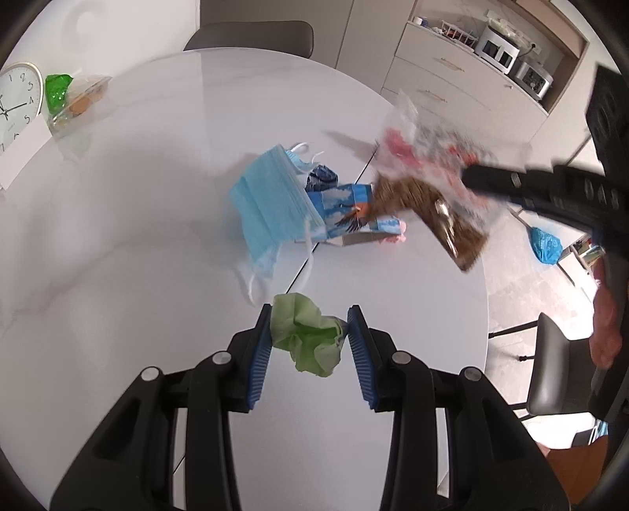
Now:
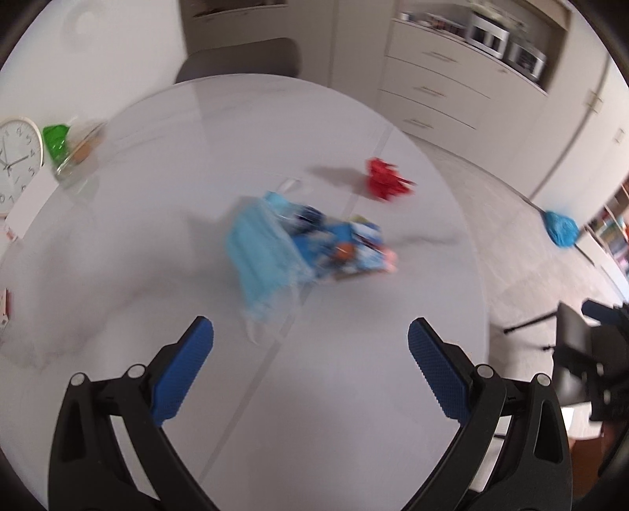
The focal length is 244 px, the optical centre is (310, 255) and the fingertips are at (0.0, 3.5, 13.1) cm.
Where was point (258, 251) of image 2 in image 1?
[270, 198]
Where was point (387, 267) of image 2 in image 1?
[400, 235]
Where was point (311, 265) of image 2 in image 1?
[324, 222]
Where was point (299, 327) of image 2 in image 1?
[305, 286]
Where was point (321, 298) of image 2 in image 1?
[327, 261]
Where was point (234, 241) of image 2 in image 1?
[242, 190]
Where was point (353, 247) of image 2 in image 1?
[370, 207]
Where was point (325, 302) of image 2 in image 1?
[331, 265]
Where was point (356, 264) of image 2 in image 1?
[371, 225]
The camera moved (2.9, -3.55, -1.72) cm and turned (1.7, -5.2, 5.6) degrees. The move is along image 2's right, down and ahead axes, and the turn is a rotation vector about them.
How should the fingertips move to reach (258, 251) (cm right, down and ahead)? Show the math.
Same point in image 1: (270, 198)
Lens distortion: small
Corrected for the turn = (270, 198) rotated by (-1.7, 5.2, -5.6) degrees = (288, 209)
Parallax in y = 209 − 251 = -42 px
Pixels from centre = 209 − 255 = -46 px
Depth = (focal length × move down − pixels from centre × move ahead) / parallax = (244 × (-3.55) − (-46) × (-1.72)) / (-42) = (-866.2 − 79.12) / (-42) = -945.32 / (-42) = 22.5 cm
Right of the camera = (x − centre x) × depth / focal length = (258 − 310) × 22.5 / 244 = -4.8 cm
Down from the camera = (y − centre y) × depth / focal length = (251 − 255) × 22.5 / 244 = -0.4 cm
From the fingertips = (right, down, depth) − fingertips = (-4.8, -0.4, 22.5) − (0.0, 3.5, 13.1) = (-4.8, -3.9, 9.4) cm
Between the fingers? no
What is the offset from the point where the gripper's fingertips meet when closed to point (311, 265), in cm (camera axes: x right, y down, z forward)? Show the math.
Same point in image 1: (324, 222)
Lens distortion: small
Corrected for the turn = (324, 222) rotated by (-1.7, 5.2, -5.6) degrees = (343, 227)
Parallax in y = 227 − 265 = -38 px
Pixels from centre = 227 − 255 = -28 px
Depth = (focal length × move down − pixels from centre × move ahead) / parallax = (244 × (-3.55) − (-28) × (-1.72)) / (-38) = (-866.2 − 48.16) / (-38) = -914.36 / (-38) = 24.1 cm
Right of the camera = (x − centre x) × depth / focal length = (311 − 310) × 24.1 / 244 = 0.1 cm
Down from the camera = (y − centre y) × depth / focal length = (265 − 255) × 24.1 / 244 = 1.0 cm
From the fingertips = (right, down, depth) − fingertips = (0.1, 1.0, 24.1) − (0.0, 3.5, 13.1) = (0.1, -2.5, 11.0) cm
Between the fingers? no
